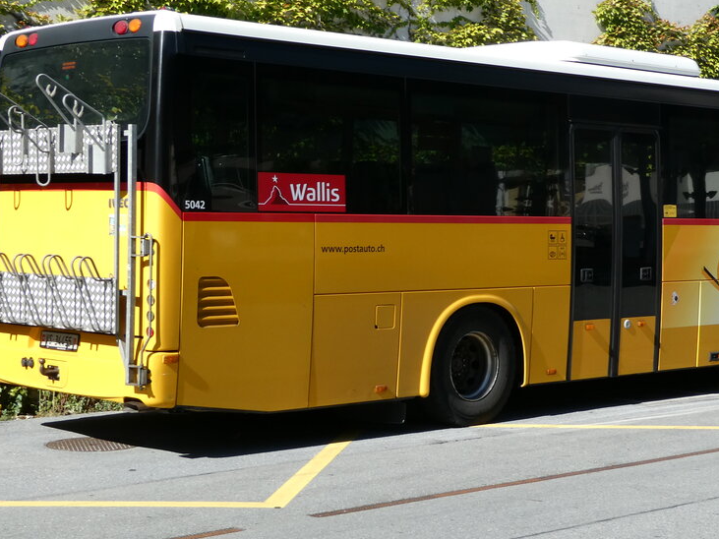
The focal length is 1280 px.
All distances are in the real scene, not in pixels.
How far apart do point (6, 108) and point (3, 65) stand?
387 mm

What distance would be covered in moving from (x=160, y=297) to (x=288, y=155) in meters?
1.51

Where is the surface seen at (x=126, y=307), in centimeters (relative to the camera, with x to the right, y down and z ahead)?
(-166, 27, 930)

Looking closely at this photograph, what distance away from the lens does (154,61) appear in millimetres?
9228

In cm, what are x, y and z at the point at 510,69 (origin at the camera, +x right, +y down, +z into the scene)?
(136, -180, 1144)

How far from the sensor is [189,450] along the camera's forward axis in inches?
403

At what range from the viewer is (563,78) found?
11867 millimetres

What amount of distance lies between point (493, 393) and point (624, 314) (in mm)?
1806

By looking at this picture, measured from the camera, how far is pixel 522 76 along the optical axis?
11529 mm

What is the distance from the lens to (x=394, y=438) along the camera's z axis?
428 inches

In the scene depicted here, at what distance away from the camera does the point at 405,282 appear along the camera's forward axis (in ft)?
35.0

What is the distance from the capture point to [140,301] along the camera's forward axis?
929 centimetres

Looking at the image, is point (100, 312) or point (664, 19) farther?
point (664, 19)

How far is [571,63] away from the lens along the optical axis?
12.2m

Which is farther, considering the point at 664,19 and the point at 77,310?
the point at 664,19

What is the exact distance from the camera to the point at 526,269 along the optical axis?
1160cm

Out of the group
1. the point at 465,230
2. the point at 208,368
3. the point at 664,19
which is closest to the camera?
the point at 208,368

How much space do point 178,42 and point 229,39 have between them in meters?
0.44

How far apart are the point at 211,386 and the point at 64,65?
2840 mm

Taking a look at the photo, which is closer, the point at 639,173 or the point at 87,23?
the point at 87,23

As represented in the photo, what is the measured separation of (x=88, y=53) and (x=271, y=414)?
4166mm

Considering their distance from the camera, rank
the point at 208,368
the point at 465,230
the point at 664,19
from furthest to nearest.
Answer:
the point at 664,19 > the point at 465,230 > the point at 208,368

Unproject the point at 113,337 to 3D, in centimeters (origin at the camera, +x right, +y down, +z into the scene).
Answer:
(-179, 49, 948)
